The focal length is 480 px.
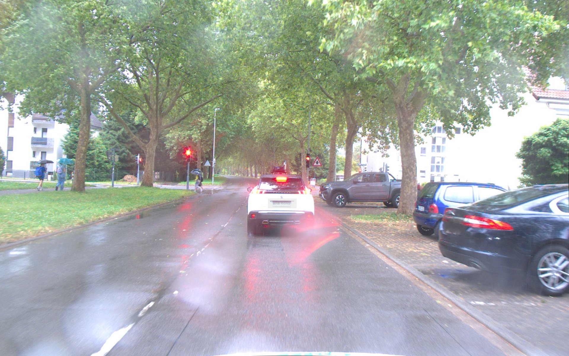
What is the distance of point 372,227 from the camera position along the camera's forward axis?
1462cm

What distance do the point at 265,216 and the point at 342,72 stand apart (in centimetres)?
783

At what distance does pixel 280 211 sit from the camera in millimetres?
11939

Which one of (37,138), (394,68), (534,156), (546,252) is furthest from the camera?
(37,138)

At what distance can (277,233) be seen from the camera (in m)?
12.0

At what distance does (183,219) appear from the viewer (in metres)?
16.5

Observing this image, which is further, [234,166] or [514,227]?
[234,166]

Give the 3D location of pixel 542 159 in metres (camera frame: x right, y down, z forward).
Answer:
(12.30, -0.72, 23.26)

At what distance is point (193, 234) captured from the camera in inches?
490

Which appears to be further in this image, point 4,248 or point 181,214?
point 181,214

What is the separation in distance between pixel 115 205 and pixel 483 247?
16.4m

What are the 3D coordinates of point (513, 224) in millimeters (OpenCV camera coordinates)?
(3051, 633, 6498)

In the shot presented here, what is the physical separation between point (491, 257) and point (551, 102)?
30191 millimetres

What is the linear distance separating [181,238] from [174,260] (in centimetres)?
298

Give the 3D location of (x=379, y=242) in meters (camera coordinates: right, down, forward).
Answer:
(2.17, 1.54, 11.50)

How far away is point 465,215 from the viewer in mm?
6839

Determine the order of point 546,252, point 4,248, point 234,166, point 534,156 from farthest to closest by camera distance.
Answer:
point 534,156
point 234,166
point 4,248
point 546,252

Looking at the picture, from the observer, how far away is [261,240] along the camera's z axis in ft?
39.0

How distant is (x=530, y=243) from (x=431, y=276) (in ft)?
5.24

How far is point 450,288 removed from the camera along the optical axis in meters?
6.81

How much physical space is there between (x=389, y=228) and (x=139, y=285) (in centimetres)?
907

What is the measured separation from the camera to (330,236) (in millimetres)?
12477

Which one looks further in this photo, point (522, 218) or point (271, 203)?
point (271, 203)
